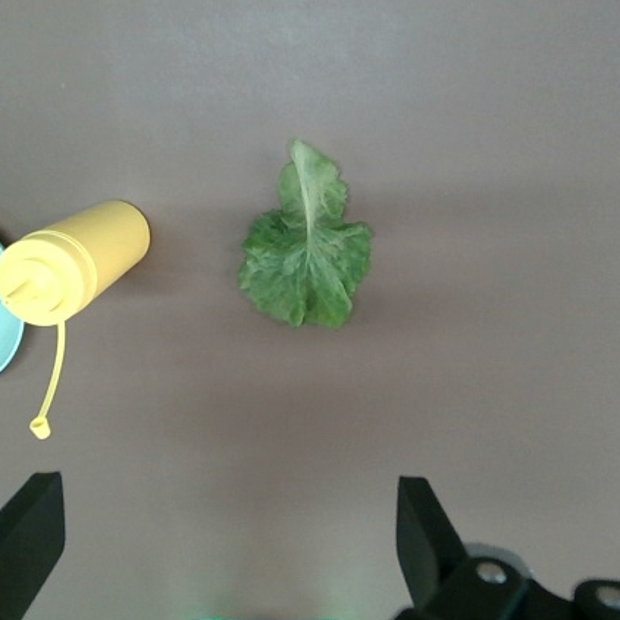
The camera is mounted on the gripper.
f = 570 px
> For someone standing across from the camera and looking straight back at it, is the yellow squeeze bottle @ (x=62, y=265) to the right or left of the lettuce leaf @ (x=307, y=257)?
right
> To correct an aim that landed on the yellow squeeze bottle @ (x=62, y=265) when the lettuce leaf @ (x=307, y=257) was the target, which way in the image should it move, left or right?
right
